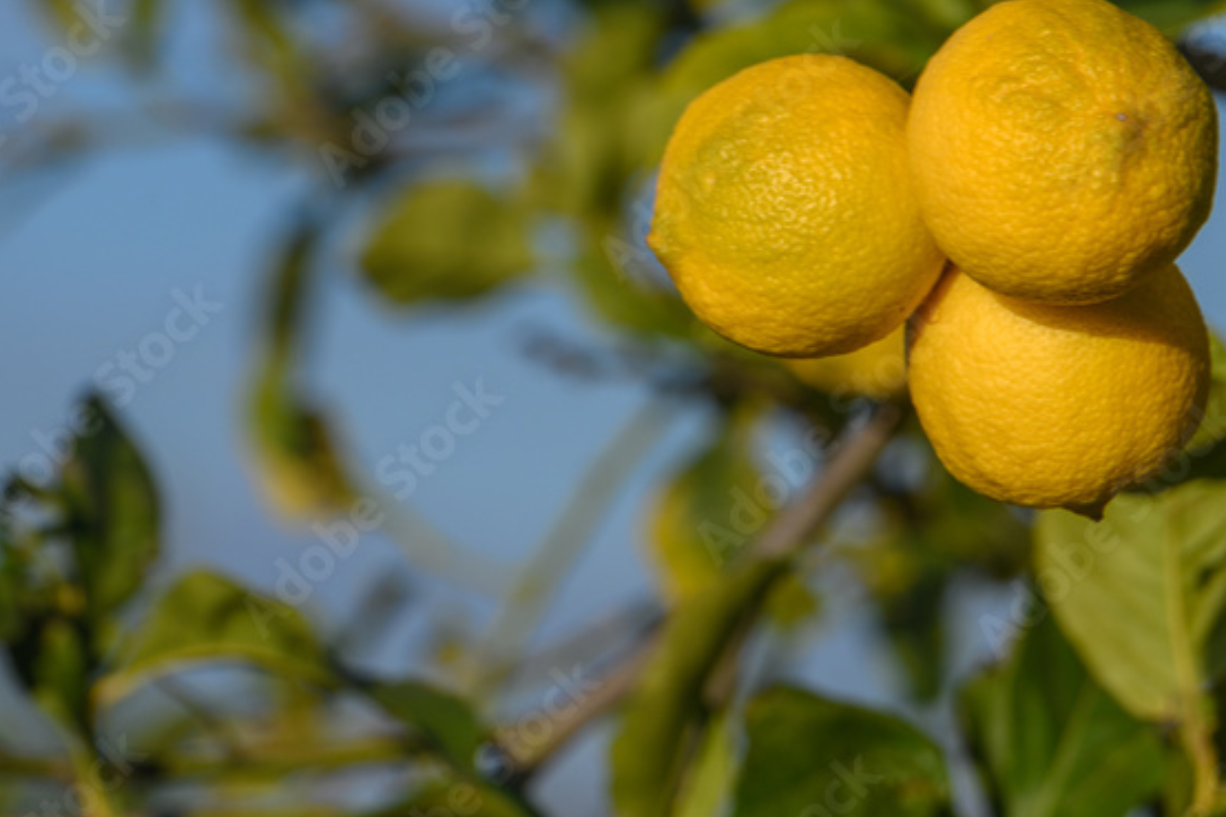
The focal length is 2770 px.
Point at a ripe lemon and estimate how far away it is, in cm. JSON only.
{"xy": [1061, 149], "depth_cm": 50.1}
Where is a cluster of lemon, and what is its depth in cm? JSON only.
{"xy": [968, 240], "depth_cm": 51.3}
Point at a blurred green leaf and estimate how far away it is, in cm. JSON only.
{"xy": [1176, 565], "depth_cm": 65.0}
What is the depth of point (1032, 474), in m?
0.531
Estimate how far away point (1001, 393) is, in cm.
53.0
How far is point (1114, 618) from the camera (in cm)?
66.1
